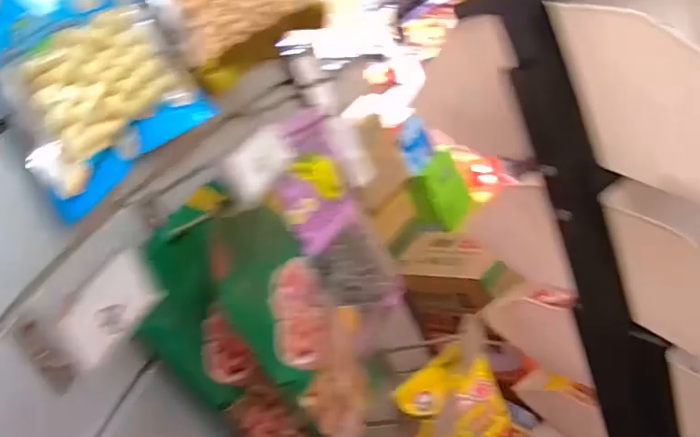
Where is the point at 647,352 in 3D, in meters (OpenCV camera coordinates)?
(0.338, 0.147, 0.559)

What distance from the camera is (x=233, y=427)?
1.364 ft

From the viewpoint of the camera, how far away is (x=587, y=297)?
1.936 ft

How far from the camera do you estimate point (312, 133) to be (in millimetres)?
602

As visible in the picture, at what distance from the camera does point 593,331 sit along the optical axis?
626 millimetres

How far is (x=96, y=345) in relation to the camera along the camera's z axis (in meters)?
0.24

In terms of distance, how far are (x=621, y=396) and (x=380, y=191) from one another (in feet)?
3.31

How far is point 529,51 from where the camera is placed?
1.637 ft

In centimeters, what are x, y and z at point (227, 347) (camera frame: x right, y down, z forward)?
(-9.8, 9.5, 41.9)

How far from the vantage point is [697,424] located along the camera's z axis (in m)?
0.55

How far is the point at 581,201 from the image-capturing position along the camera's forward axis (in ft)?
1.71

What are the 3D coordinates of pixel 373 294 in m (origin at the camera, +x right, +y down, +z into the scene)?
(0.026, 0.084, 0.616)

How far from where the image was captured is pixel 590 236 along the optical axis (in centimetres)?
53.2
